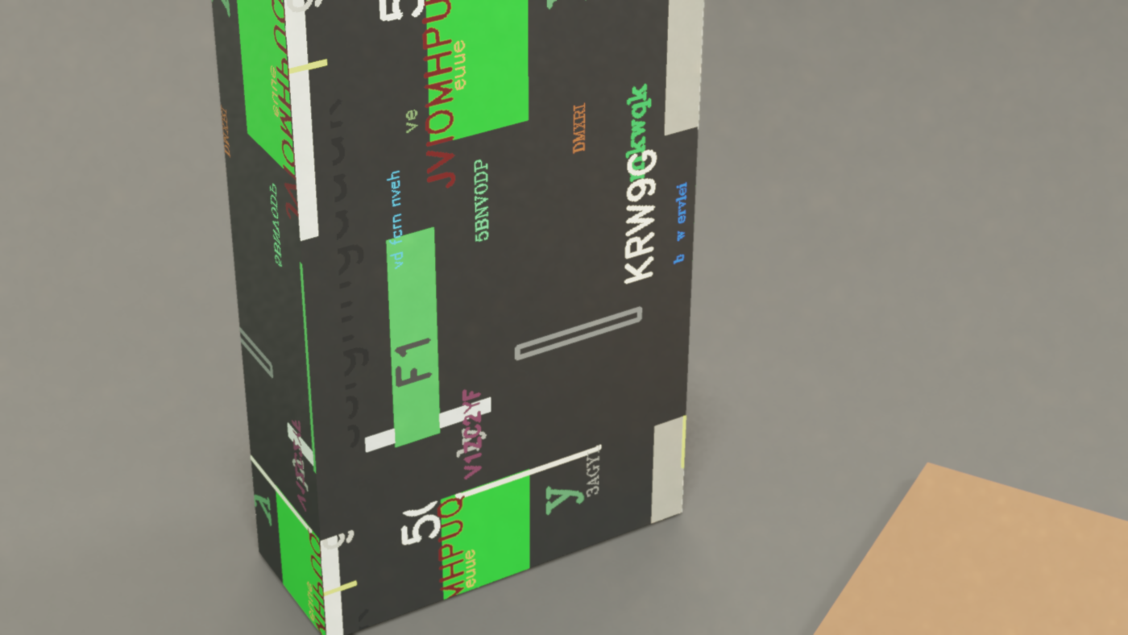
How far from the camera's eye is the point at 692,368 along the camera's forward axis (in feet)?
1.919

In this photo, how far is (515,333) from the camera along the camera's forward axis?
0.476m

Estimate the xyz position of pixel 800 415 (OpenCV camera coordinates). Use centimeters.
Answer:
(6.1, 2.5, 56.7)

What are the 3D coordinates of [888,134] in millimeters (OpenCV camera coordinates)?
(102, -58, 698)

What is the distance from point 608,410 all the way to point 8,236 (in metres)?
0.225

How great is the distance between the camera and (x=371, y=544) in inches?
19.02

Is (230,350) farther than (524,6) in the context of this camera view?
Yes

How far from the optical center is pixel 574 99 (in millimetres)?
454

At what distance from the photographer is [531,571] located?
0.513 metres

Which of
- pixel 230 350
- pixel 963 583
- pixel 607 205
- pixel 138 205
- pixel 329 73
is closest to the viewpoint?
pixel 329 73

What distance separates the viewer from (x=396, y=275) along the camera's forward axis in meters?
0.452

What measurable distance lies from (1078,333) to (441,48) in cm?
24.2

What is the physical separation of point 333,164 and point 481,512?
0.102m

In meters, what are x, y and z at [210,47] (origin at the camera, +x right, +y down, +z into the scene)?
(-0.120, -0.091, 0.749)

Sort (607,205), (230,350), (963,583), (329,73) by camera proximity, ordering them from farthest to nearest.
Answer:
(230,350)
(963,583)
(607,205)
(329,73)

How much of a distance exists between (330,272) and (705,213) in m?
0.231

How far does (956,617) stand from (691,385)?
11.2 cm

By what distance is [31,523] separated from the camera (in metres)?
0.527

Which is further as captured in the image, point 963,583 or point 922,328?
point 922,328

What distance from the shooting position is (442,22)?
428mm

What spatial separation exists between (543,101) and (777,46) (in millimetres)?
316

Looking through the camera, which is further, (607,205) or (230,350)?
(230,350)

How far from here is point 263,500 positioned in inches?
19.79
